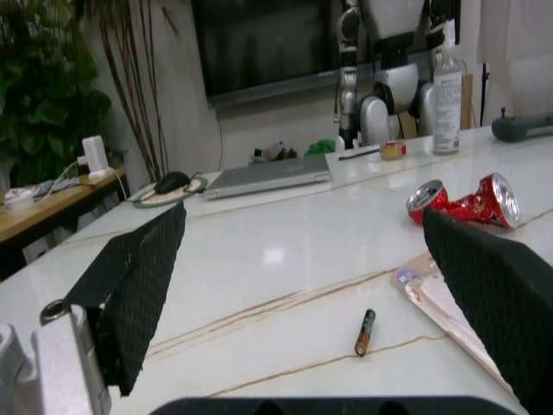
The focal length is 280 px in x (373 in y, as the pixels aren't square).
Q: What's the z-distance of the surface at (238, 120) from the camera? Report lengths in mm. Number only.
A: 2470
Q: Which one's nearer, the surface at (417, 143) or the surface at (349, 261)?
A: surface at (349, 261)
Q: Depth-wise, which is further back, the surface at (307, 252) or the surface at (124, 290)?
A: surface at (307, 252)
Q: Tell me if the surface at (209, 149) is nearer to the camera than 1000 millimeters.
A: No
